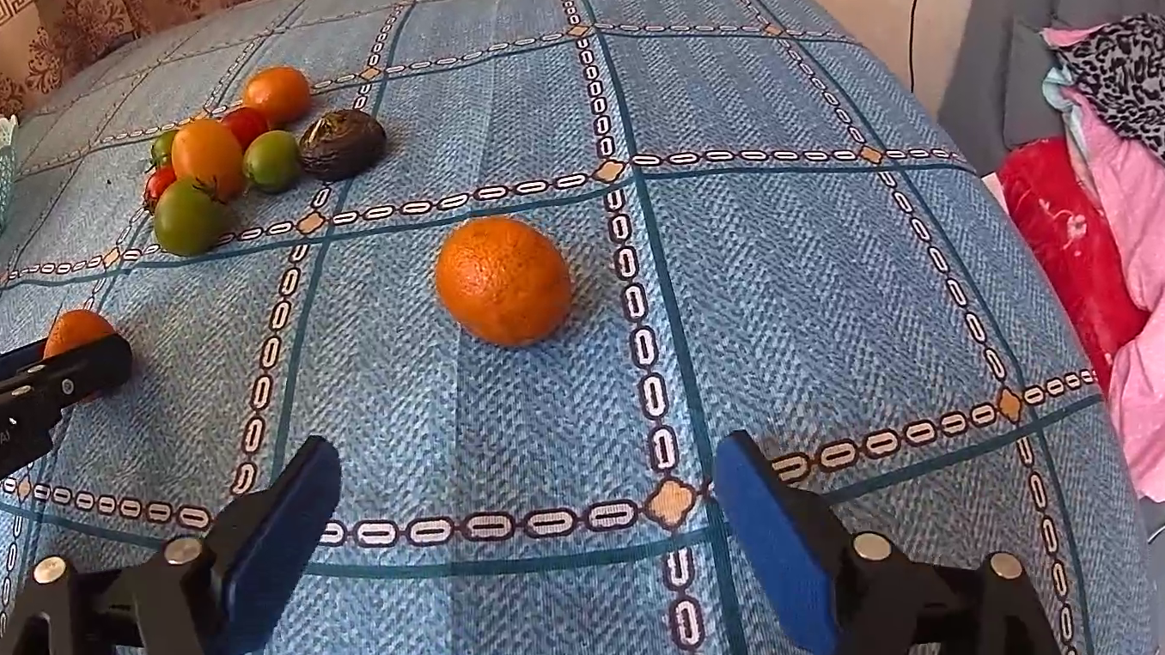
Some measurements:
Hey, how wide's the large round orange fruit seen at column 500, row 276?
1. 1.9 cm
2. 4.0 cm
2

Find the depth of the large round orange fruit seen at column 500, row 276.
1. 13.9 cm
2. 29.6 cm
1

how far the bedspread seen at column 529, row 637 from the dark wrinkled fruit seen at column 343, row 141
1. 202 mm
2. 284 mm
1

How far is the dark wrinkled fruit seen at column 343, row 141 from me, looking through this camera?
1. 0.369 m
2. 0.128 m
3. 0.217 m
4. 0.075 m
3

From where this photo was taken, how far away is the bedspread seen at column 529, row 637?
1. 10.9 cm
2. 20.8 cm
1

